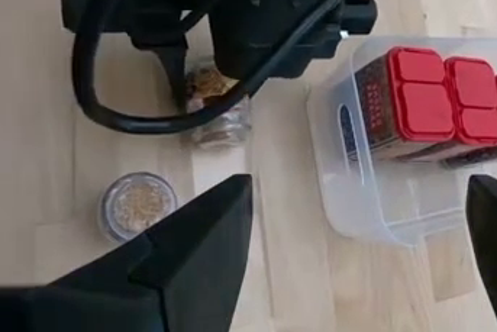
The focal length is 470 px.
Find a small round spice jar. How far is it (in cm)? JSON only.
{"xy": [136, 200], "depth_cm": 24.8}
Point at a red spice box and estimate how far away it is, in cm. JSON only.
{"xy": [404, 100], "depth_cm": 31.1}
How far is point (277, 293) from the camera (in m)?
0.33
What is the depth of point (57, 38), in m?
0.30
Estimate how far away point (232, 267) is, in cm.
8.6
